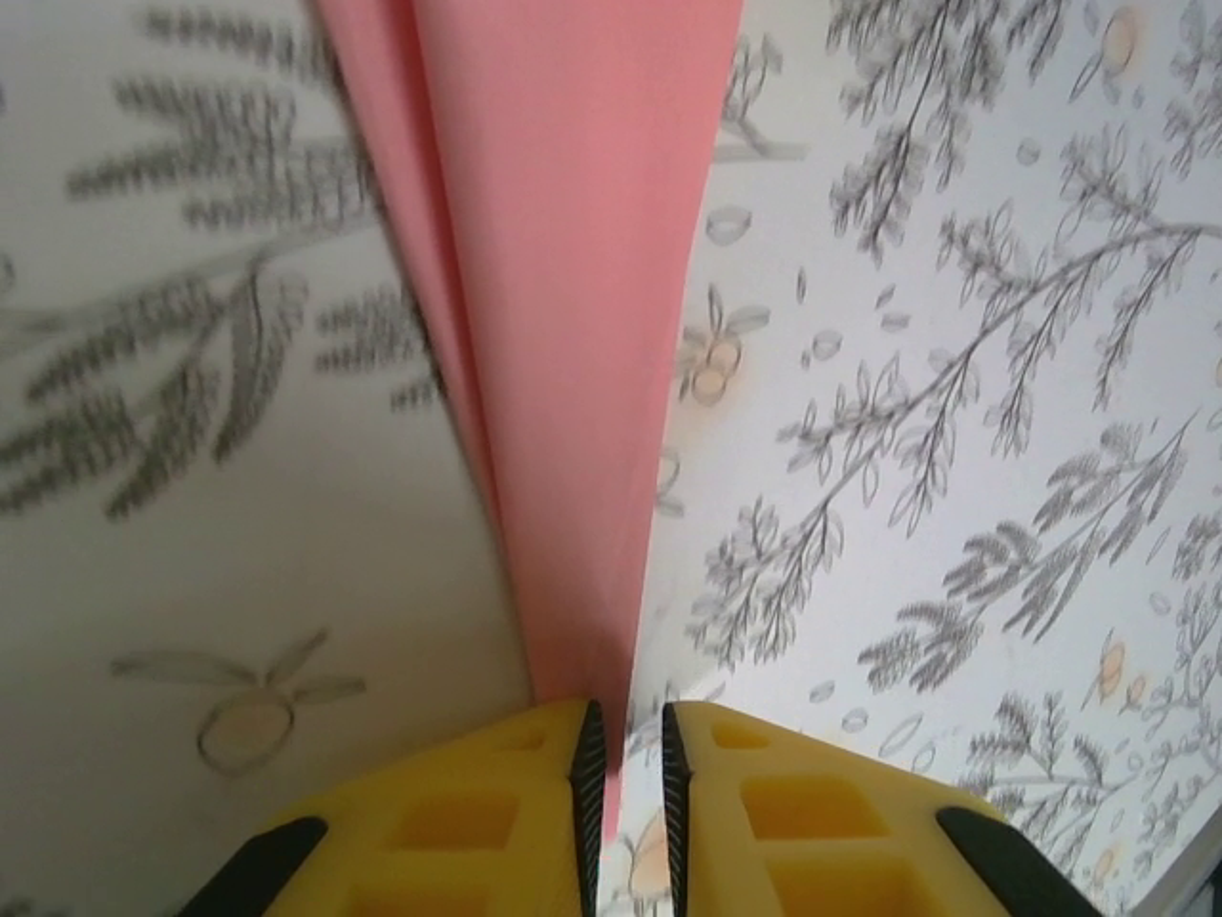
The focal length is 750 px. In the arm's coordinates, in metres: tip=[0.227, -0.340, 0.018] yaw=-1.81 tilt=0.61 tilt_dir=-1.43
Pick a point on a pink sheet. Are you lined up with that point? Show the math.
Pink sheet: at (566, 115)
Going straight down, the gripper lands at: (617, 719)
Gap right in the image ≈ -0.005 m
Gap up in the image ≈ 0.072 m
Image right, in the arm's axes = (cos(yaw), sin(yaw)) = (cos(-1.81), sin(-1.81)) = (-0.237, -0.972)
Image up, in the arm's axes = (-sin(yaw), cos(yaw)) = (0.972, -0.237)
Move = gap right × image right + gap up × image up = -0.005 × (-0.237, -0.972) + 0.072 × (0.972, -0.237) = (0.071, -0.012) m
New position = tip + move = (0.227, -0.340) + (0.071, -0.012) = (0.298, -0.352) m
Length of the move = √(0.071² + (-0.012)²) = 0.072 m
Lined up (within 0.02 m)? 0.072 ≥ 0.02, so no
